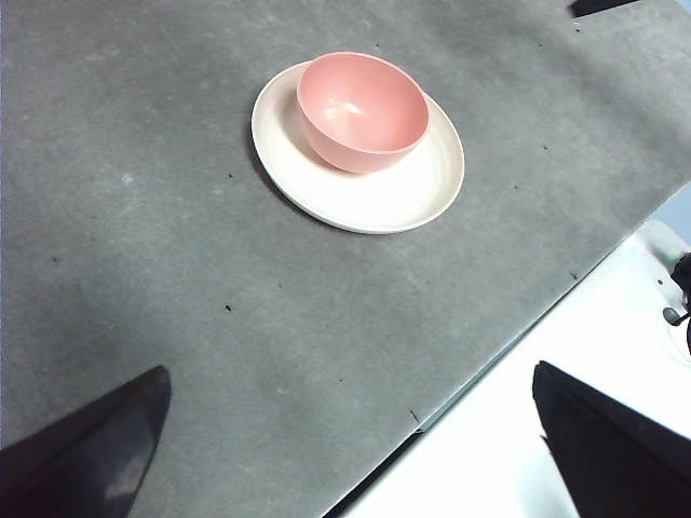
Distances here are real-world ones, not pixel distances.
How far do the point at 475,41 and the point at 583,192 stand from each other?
236 mm

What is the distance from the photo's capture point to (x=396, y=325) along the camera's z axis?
1.290 feet

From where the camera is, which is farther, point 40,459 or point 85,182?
point 85,182

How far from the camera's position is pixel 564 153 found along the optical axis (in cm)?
55.2

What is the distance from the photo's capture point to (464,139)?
52.3cm

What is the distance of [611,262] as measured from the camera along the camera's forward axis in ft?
1.60

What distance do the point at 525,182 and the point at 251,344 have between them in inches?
13.04

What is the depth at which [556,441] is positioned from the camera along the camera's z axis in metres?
0.11

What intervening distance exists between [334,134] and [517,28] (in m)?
0.35

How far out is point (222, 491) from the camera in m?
0.31

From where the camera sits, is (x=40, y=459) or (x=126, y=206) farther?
(x=126, y=206)

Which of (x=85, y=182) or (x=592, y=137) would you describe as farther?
(x=592, y=137)

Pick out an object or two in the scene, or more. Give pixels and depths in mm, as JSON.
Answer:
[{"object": "plate", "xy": [416, 188], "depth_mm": 461}, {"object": "bowl", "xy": [361, 110], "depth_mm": 484}]

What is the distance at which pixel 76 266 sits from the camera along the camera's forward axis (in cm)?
34.8

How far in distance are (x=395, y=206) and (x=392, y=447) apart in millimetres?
206

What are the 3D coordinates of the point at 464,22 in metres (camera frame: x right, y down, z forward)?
(0.141, -0.302, 0.627)

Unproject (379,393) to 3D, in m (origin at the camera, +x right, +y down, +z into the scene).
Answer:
(0.019, 0.099, 0.362)

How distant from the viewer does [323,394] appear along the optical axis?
13.81 inches
